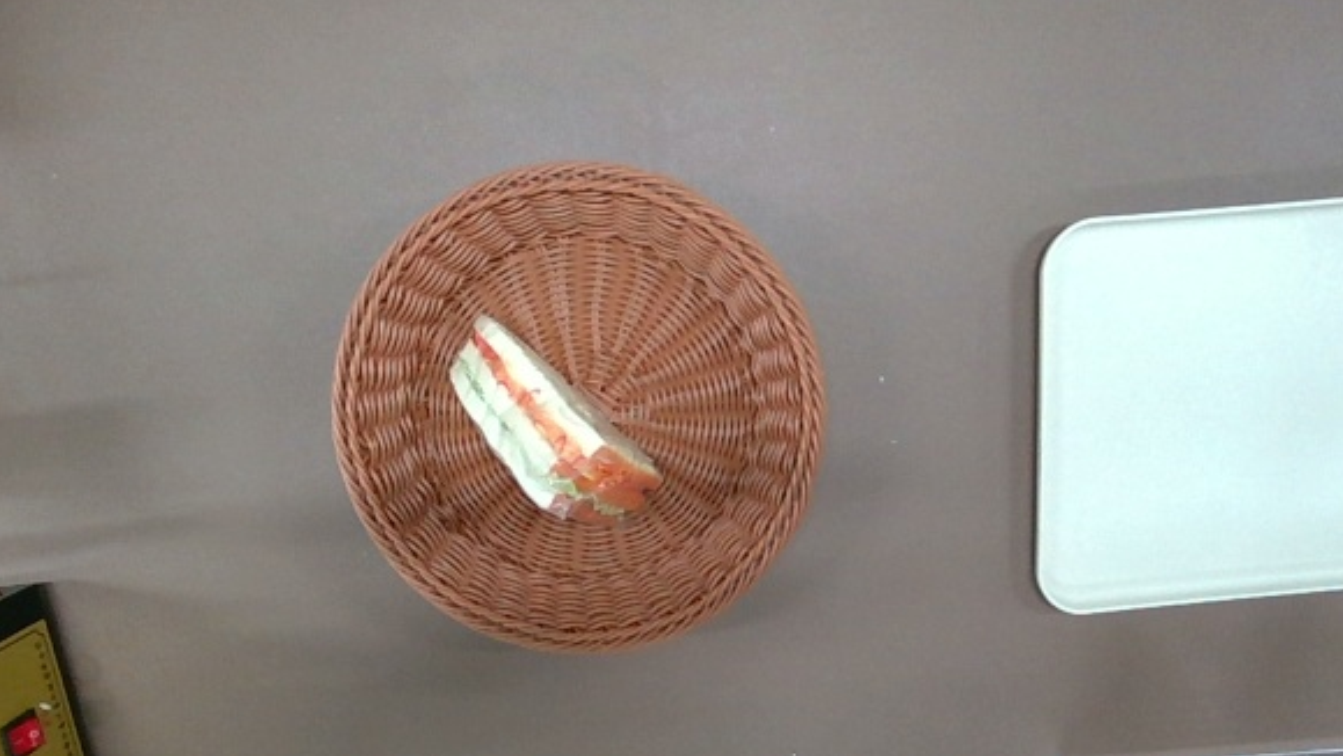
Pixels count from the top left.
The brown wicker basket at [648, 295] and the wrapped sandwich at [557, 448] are 14.5 cm apart.
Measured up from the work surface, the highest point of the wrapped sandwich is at 13.1 cm.
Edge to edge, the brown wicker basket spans 29.0 cm.
